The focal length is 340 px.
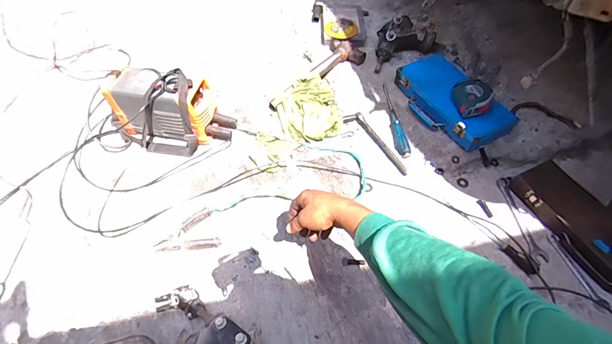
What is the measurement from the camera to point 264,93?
1.053 metres

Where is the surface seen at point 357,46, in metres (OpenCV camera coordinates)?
(0.173, -0.422, 1.125)

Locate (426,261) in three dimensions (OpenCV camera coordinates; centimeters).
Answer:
(12.8, 9.6, 36.4)

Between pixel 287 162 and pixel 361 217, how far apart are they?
1.421 feet

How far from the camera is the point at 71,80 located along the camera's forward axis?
1.117m

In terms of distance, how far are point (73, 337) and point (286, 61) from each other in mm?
948

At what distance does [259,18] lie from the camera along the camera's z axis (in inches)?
52.44

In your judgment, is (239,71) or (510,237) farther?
(239,71)

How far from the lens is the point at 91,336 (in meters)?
0.650

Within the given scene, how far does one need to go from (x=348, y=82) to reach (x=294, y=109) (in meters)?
0.224

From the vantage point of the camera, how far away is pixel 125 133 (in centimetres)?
95.1

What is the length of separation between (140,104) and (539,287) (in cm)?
98.6

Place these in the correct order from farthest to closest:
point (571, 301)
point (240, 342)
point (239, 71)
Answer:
point (239, 71), point (571, 301), point (240, 342)

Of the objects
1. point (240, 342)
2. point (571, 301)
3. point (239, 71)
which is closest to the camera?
point (240, 342)

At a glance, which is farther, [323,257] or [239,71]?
[239,71]

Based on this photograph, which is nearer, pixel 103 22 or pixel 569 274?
pixel 569 274

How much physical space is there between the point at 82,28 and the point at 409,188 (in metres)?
1.347

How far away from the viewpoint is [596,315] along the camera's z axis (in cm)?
65.8

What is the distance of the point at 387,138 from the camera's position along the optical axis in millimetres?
910

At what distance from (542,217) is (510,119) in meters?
0.271

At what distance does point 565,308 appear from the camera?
0.691m

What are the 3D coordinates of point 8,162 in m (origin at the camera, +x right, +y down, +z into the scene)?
(-0.823, -0.026, 0.926)

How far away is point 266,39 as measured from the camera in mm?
1249
